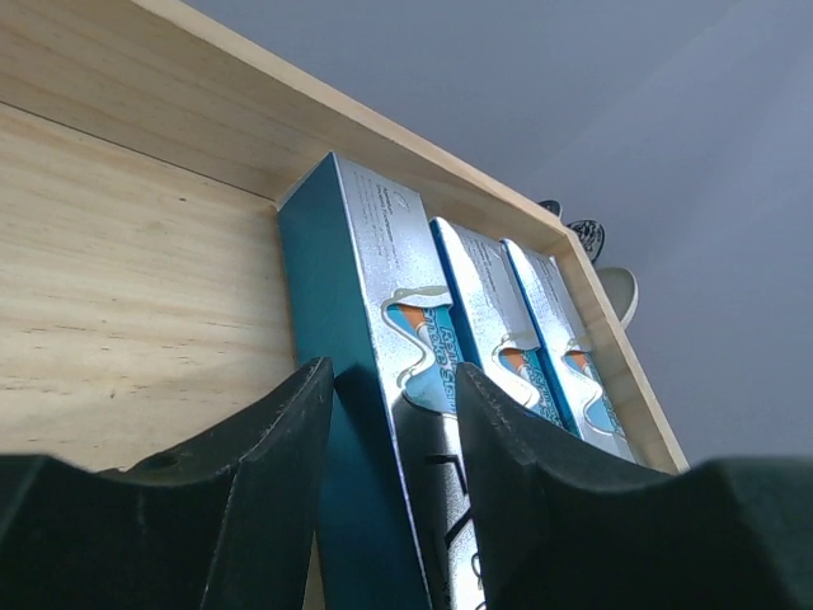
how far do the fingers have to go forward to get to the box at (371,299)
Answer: That'd be 18 mm.
